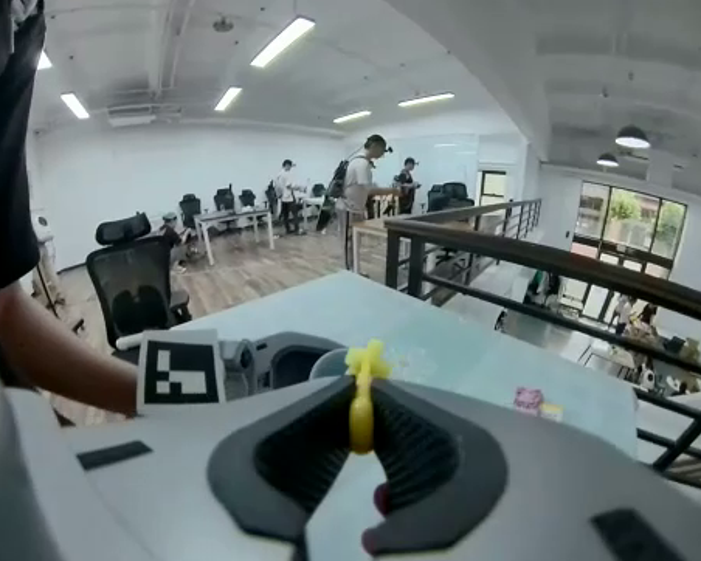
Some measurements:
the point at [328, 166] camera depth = 6.27 meters
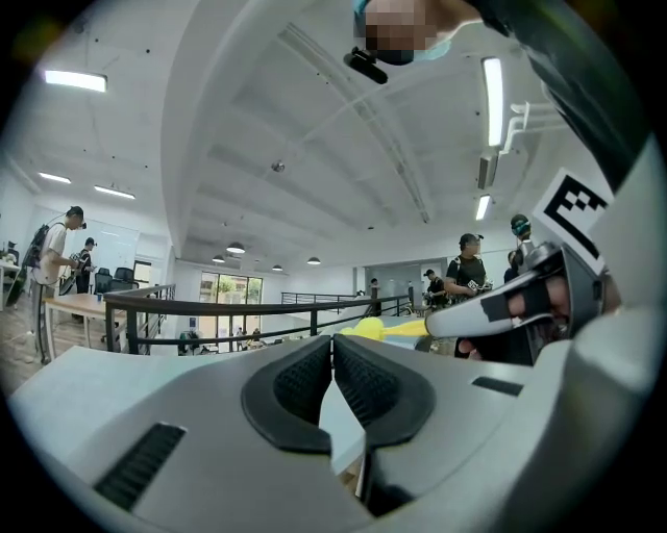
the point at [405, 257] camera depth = 5.09 meters
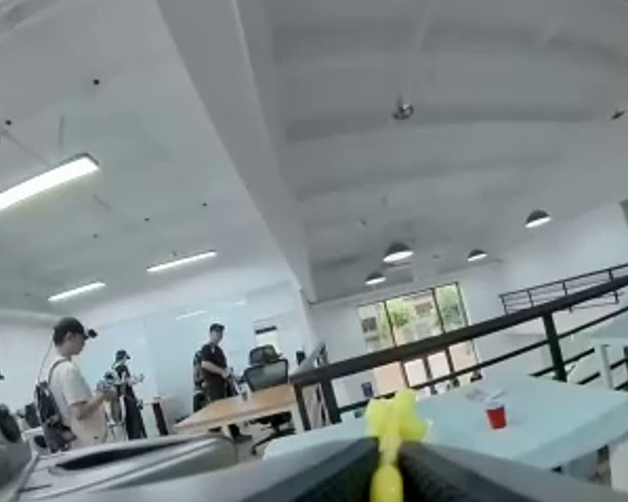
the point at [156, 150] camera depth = 3.59 meters
